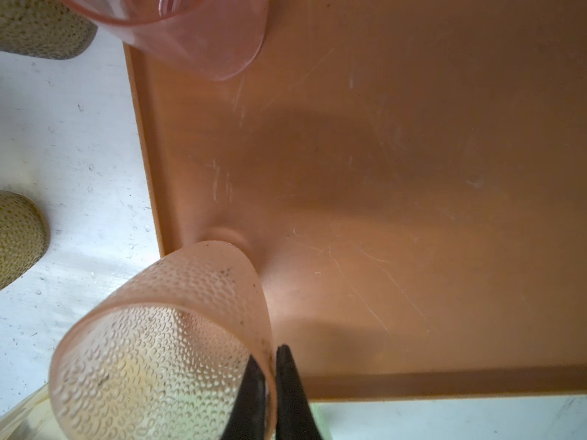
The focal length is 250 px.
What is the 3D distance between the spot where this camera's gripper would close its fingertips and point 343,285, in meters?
0.082

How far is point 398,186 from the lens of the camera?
0.152 metres

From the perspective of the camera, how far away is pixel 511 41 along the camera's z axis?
0.138m

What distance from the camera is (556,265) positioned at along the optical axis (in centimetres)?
16.6

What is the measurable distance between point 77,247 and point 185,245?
77 millimetres

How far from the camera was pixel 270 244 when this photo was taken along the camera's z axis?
15.6 cm

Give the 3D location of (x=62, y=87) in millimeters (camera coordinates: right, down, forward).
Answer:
(-138, -74, 133)

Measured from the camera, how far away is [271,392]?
0.246ft

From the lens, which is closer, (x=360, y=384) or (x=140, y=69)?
(x=140, y=69)

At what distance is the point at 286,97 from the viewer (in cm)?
13.8

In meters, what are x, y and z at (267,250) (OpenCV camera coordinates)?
(-0.017, 0.018, 0.157)

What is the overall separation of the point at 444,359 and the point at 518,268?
0.072m

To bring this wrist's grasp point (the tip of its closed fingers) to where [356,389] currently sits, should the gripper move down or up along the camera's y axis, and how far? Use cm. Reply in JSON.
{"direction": "down", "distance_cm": 6.1}

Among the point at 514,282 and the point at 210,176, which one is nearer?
the point at 210,176

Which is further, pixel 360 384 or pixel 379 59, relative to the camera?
pixel 360 384

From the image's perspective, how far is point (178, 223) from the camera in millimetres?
151

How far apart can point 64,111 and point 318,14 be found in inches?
6.19

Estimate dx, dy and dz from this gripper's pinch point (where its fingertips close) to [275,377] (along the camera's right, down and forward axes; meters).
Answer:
(0.004, -0.002, -0.015)

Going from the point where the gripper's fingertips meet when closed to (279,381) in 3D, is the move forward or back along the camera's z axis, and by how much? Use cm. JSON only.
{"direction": "back", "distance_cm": 1.9}

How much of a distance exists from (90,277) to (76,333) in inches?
4.50

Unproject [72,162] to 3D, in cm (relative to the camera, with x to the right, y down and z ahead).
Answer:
(-13.9, -3.4, 14.2)

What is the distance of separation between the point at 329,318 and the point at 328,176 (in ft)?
0.289

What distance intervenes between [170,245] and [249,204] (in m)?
0.056

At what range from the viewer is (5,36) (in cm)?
9.4

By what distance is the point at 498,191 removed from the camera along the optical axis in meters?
0.155
